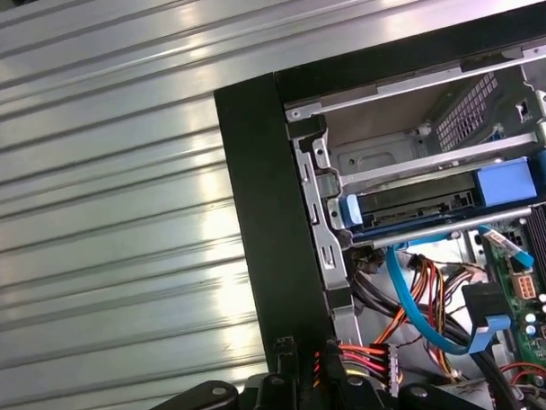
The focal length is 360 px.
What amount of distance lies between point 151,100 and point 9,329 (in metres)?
0.295

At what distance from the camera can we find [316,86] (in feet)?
0.627

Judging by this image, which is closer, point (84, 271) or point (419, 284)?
point (419, 284)

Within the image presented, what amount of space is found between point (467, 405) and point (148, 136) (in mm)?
376

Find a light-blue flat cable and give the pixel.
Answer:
(412,307)

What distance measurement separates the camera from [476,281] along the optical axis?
0.313 m

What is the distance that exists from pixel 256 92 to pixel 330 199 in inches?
2.81

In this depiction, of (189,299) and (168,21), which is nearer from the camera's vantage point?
(189,299)

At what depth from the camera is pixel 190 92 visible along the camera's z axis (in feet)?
1.287

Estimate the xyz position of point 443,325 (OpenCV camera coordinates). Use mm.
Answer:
(128, 91, 262)

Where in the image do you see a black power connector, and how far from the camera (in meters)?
[391, 364], 0.170 meters

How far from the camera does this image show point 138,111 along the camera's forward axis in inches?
15.66

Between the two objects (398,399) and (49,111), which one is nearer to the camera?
(398,399)

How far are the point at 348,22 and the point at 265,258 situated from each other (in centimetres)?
30.7

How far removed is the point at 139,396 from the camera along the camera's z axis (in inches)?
13.95

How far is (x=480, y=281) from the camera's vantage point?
1.031 ft

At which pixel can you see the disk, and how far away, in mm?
(412,206), 196 mm

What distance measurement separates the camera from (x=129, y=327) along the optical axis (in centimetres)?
36.6

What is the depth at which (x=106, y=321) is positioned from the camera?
37.0cm

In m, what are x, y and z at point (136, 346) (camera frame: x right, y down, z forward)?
(-0.141, 0.146, 0.362)

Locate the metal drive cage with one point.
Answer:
[412,158]
